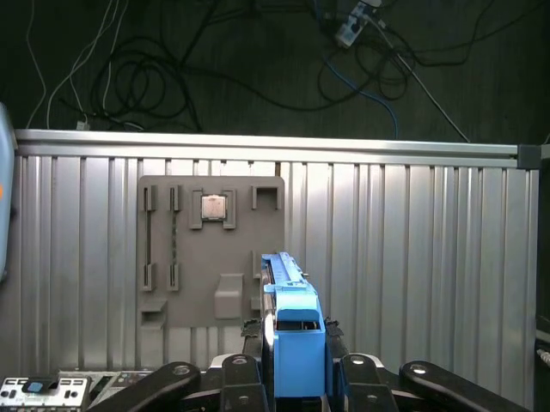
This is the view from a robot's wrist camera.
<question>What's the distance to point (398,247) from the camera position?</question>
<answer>Roughly 51.5 centimetres.</answer>
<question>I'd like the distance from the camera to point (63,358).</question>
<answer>Point (63,358) sits about 48.1 centimetres away.</answer>
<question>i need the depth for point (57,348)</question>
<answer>I'd say 48.0 centimetres.</answer>
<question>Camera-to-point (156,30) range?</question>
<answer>That's 128.7 centimetres.</answer>
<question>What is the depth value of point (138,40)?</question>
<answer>Approximately 128.5 centimetres.</answer>
